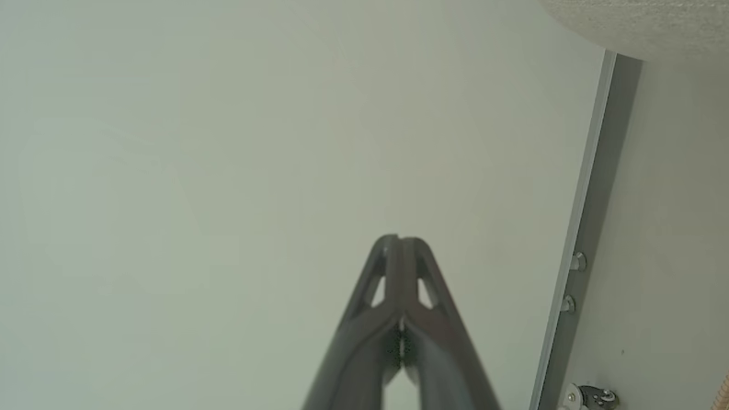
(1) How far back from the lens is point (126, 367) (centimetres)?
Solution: Estimated at 84.1 centimetres.
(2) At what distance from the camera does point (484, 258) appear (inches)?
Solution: Somewhere near 31.2 inches.
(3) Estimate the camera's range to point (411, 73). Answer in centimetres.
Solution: The depth is 65.2 centimetres.
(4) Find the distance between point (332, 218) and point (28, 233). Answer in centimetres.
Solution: It comes to 47.3 centimetres.
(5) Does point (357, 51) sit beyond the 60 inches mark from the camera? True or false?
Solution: False.
